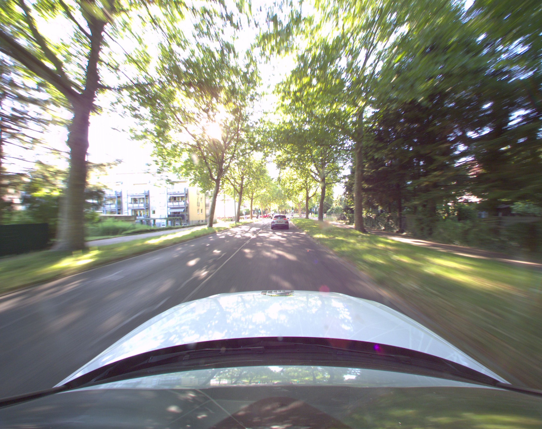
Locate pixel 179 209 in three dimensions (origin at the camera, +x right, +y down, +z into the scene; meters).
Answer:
(-19.54, -0.71, 41.78)

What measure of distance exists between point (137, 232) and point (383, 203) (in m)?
23.6

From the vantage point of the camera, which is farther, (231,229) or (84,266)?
(231,229)

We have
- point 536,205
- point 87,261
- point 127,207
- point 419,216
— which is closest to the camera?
point 87,261

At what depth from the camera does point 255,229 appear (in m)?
21.6

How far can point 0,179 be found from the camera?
12754 mm

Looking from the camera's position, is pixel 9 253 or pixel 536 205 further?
pixel 9 253

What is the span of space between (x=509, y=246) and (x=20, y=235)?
24883mm

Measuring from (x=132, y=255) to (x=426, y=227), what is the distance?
18124 millimetres

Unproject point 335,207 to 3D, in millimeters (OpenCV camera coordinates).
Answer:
(22313, -1953, 74946)

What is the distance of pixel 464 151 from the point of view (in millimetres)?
9585

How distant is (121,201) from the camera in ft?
144

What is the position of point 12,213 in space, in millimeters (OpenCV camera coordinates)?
(-17484, 11, 13490)

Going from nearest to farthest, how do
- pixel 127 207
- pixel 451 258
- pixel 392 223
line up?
pixel 451 258, pixel 392 223, pixel 127 207

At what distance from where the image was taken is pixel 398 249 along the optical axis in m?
7.30

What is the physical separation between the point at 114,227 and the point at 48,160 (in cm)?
947

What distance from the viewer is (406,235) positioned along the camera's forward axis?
1668 centimetres

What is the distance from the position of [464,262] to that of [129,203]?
2009 inches

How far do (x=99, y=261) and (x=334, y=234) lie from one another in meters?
11.1

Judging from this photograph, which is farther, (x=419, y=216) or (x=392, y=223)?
(x=392, y=223)

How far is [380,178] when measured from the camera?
1557 centimetres

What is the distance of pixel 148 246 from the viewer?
9.36 metres

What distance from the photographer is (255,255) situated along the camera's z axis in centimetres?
763
